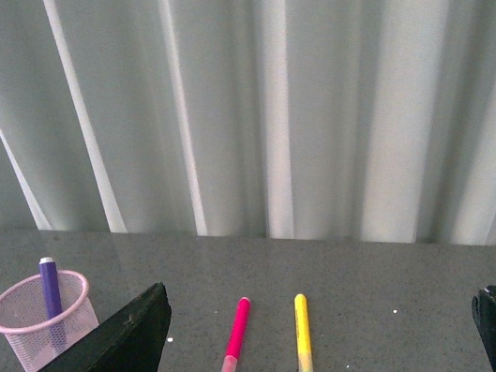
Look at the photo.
Q1. Which direction, left or right, would you tug the purple pen located at (48, 271) to get it nearer the middle of the image?
A1. right

Q2. Measured horizontally, which is nearer the right border of the photo: the pink pen located at (230, 364) or the purple pen located at (48, 271)?
A2. the pink pen

